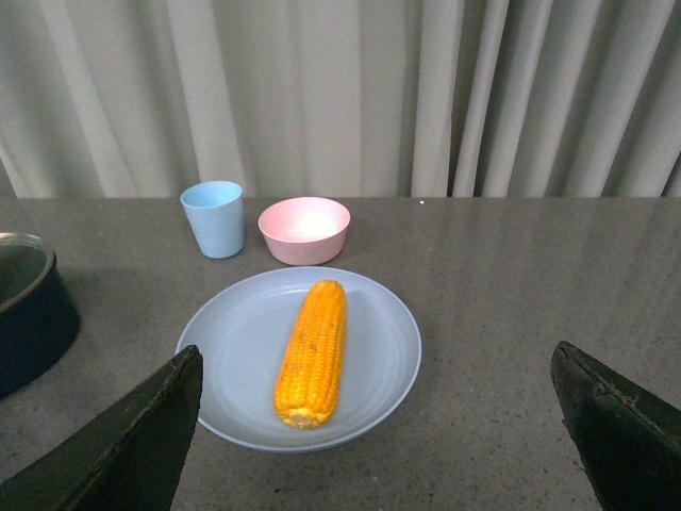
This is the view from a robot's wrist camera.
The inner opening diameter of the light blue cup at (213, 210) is 7.5cm.
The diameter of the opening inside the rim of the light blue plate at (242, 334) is 21.7cm.
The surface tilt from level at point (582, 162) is 89 deg.
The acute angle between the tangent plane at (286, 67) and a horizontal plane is 85 deg.
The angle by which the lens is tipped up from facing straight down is 57 deg.
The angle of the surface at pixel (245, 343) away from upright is 90 deg.
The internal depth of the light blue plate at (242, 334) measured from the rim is 2.2cm.
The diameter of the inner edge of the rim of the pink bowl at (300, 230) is 11.1cm.
